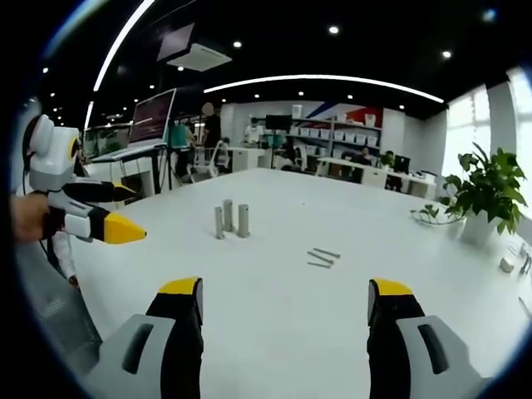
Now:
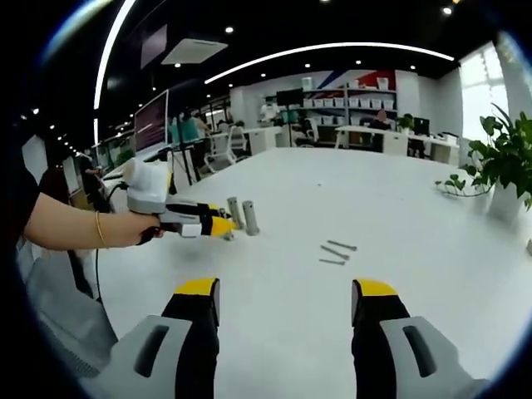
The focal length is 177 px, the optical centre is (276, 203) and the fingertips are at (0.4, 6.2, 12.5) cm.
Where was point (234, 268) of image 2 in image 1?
[223, 264]
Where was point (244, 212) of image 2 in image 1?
[239, 214]
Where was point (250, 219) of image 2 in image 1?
[243, 221]
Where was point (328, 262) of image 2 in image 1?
[315, 265]
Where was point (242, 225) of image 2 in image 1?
[232, 228]
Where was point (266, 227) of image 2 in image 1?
[255, 232]
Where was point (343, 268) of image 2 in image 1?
[329, 270]
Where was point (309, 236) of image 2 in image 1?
[296, 243]
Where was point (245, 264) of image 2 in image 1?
[236, 261]
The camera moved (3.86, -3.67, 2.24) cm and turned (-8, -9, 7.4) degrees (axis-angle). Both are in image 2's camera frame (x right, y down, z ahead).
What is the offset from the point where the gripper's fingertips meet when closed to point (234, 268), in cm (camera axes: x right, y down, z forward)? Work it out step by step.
Match in image 1: (223, 264)
Lens distortion: small
With the camera's turn undone = (223, 264) rotated by (8, 9, -7.4) degrees = (260, 240)
Shift in y = 240 - 268 = -28 px
Pixels from centre = 240 - 203 = 37 px
Depth = (focal length · move down - pixels from centre · move ahead) / shift = (177 · (-3.67) - 37 · 2.24) / (-28) = (-649.59 - 82.88) / (-28) = -732.47 / (-28) = 26.2 cm
Right of the camera ≈ -6.7 cm
Down from the camera ≈ 10.3 cm
Offset = (right, down, depth) - fingertips = (-6.7, 10.3, 26.2) - (0.4, 6.2, 12.5) = (-7.1, 4.1, 13.7) cm
Would the fingertips close on that exact spot? no
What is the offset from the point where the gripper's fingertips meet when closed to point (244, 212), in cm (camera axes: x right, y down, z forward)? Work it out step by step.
Match in image 1: (239, 214)
Lens distortion: small
With the camera's turn undone = (239, 214) rotated by (8, 9, -7.4) degrees = (267, 192)
Shift in x = 267 - 244 = 23 px
Pixels from centre = 267 - 276 = -9 px
Depth = (focal length · move right - pixels from centre · move ahead) / shift = (177 · 3.86 - (-9) · 2.24) / 23 = (683.22 - (-20.16)) / 23 = 703.38 / 23 = 30.6 cm
Right of the camera = (x - centre x) · depth / focal length = (244 - 276) · 30.6 / 177 = -5.5 cm
Down from the camera = (y - centre y) · depth / focal length = (212 - 203) · 30.6 / 177 = 1.6 cm
Offset = (right, down, depth) - fingertips = (-5.5, 1.6, 30.6) - (0.4, 6.2, 12.5) = (-5.9, -4.6, 18.1) cm
Would the fingertips close on that exact spot? no
